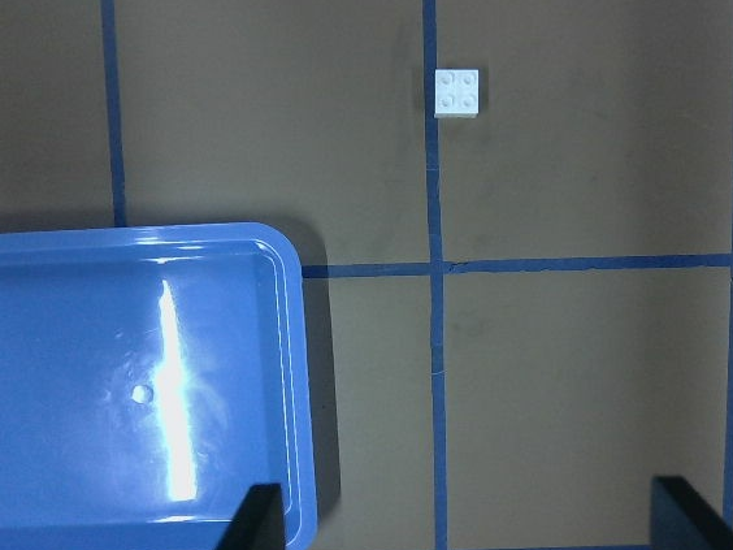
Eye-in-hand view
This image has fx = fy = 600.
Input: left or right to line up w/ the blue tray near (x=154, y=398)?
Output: Left.
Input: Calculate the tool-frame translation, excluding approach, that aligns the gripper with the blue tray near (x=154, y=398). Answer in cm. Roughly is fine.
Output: 22 centimeters to the left, 8 centimeters down.
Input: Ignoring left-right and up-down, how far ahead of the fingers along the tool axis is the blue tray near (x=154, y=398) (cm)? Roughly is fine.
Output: 32 centimeters.
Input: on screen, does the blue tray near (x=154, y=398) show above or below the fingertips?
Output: Above.
